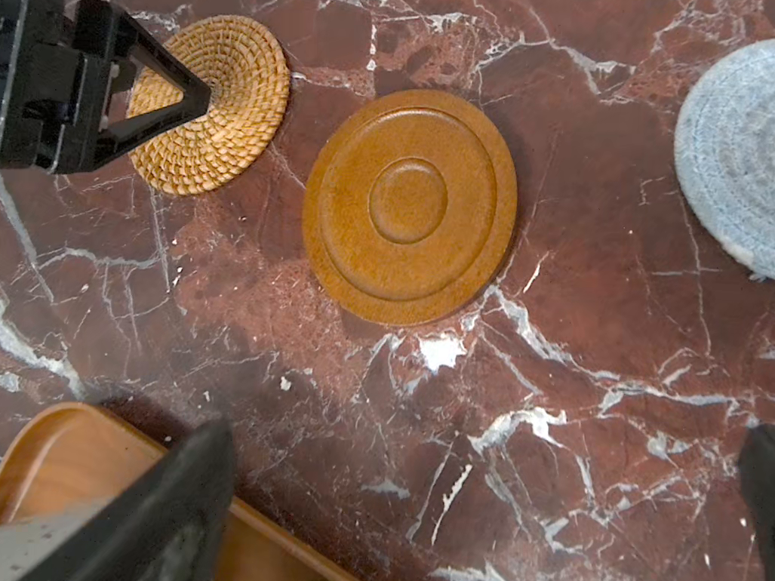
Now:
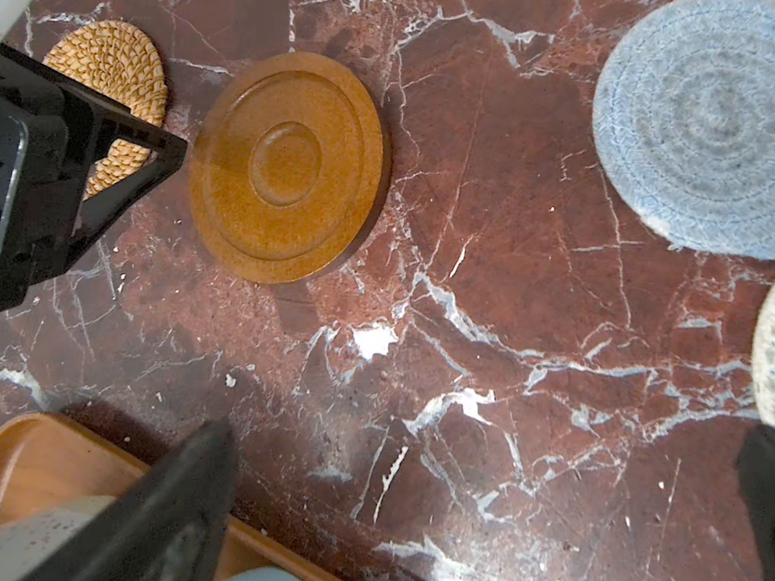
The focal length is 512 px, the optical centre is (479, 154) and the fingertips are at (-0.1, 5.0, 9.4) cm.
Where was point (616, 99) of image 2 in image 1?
[699, 129]
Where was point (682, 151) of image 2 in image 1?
[765, 184]
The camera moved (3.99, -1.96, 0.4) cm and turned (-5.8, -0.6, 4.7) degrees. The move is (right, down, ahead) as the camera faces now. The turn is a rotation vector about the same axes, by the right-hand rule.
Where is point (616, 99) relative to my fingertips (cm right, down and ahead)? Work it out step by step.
In image 1: (699, 129)
Lens distortion: small
Corrected for the turn = (699, 129) rotated by (5.8, 0.6, -4.7) degrees = (703, 58)
Parallax in x = 703 - 616 = 87 px
Pixels from centre = 703 - 479 = 224 px
Depth = (focal length × move right - pixels from centre × move ahead) / parallax = (512 × 3.99 - 224 × 0.4) / 87 = (2042.88 - 89.6) / 87 = 1953.28 / 87 = 22.5 cm
Right of the camera = (x - centre x) × depth / focal length = (616 - 479) × 22.5 / 512 = 6.0 cm
Down from the camera = (y - centre y) × depth / focal length = (99 - 154) × 22.5 / 512 = -2.4 cm
Offset = (right, down, depth) - fingertips = (6.0, -2.4, 22.5) - (-0.1, 5.0, 9.4) = (6.1, -7.4, 13.1) cm
If I closed now, would that point be between the fingertips? no
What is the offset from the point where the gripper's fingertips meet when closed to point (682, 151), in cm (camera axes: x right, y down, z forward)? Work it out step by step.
In image 1: (765, 184)
Lens distortion: small
Corrected for the turn = (765, 184) rotated by (5.8, 0.6, -4.7) degrees = (772, 108)
Parallax in x = 772 - 682 = 90 px
Pixels from centre = 772 - 479 = 293 px
Depth = (focal length × move right - pixels from centre × move ahead) / parallax = (512 × 3.99 - 293 × 0.4) / 90 = (2042.88 - 117.2) / 90 = 1925.68 / 90 = 21.4 cm
Right of the camera = (x - centre x) × depth / focal length = (682 - 479) × 21.4 / 512 = 8.5 cm
Down from the camera = (y - centre y) × depth / focal length = (151 - 154) × 21.4 / 512 = -0.1 cm
Offset = (right, down, depth) - fingertips = (8.5, -0.1, 21.4) - (-0.1, 5.0, 9.4) = (8.6, -5.1, 12.0) cm
If I closed now, would that point be between the fingertips? no
